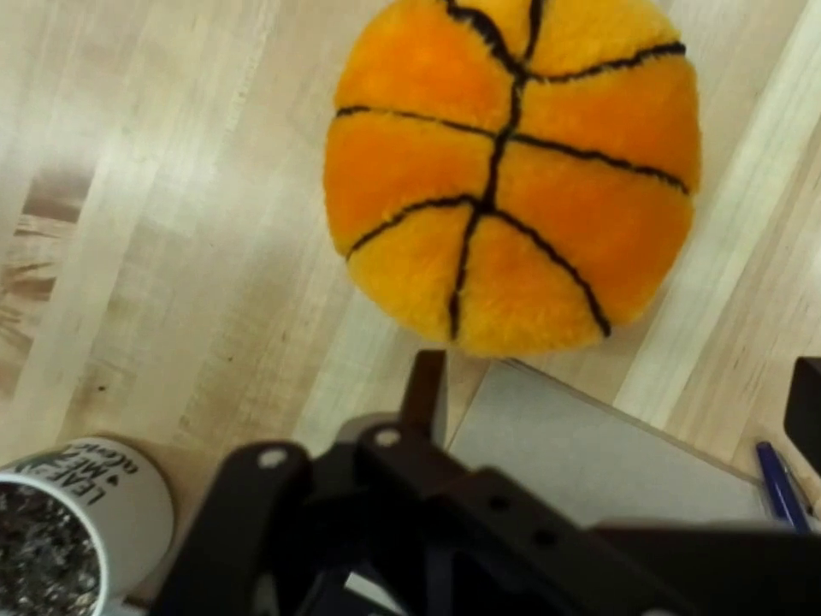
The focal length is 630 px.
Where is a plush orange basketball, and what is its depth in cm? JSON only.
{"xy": [512, 179], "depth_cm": 18.2}
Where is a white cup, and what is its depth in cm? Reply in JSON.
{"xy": [123, 492], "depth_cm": 27.3}
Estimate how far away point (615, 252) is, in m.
0.190
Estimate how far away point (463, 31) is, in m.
0.182
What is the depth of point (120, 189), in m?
0.291
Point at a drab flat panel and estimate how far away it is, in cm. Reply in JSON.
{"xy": [590, 462], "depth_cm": 28.9}
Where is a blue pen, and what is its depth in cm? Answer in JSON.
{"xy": [781, 487], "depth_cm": 27.6}
